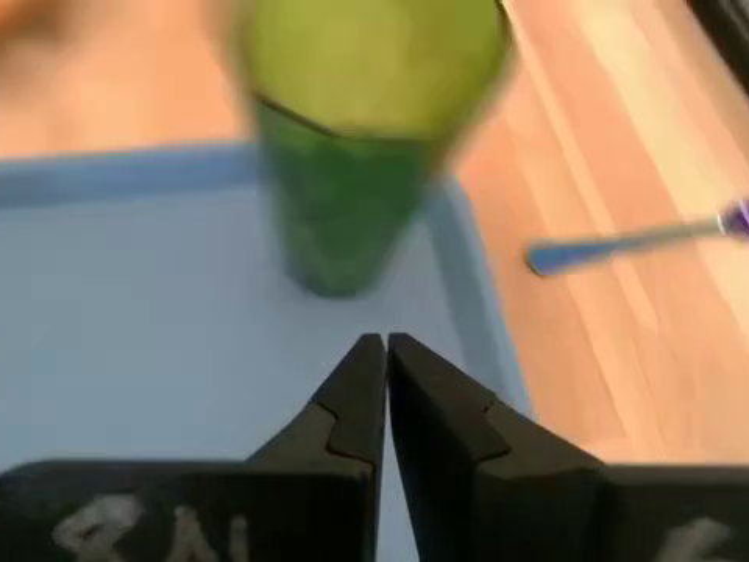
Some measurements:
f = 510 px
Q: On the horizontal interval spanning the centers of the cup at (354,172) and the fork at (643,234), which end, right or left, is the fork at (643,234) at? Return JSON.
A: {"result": "right"}
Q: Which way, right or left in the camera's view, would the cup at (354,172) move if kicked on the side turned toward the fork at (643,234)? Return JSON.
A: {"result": "left"}
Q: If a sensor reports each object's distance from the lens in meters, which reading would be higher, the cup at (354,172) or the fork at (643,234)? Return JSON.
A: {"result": "the fork"}
